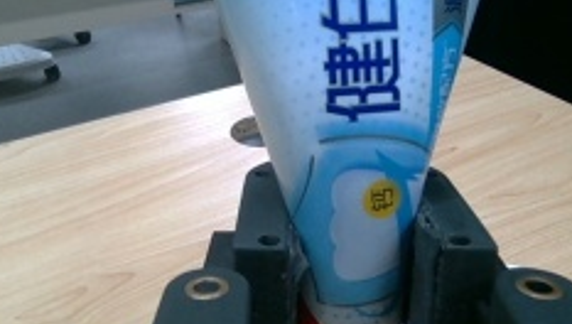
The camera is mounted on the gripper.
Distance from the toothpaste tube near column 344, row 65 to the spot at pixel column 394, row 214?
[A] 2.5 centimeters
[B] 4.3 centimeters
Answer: A
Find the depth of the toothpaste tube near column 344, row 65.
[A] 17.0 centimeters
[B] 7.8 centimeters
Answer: B
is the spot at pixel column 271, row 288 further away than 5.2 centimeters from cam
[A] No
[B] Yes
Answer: B
